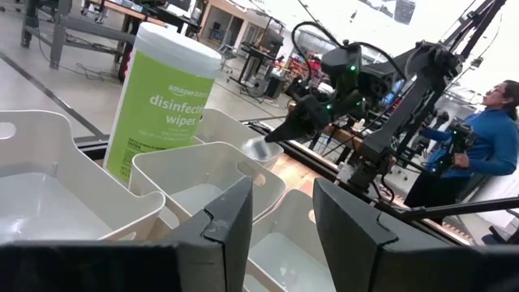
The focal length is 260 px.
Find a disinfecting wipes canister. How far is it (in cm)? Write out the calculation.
Pixel: (173, 67)
Edge pixels: (121, 97), (198, 122)
Size in the image = sqrt((198 - 121)^2 + (122 - 97)^2) = 81 px
True size ≈ 9.8 cm
Depth = focal length * true size / size in the image = 260 * 9.8 / 81 = 31.5 cm
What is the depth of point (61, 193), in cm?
30.3
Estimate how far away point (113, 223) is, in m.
0.287
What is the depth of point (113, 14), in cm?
343.9
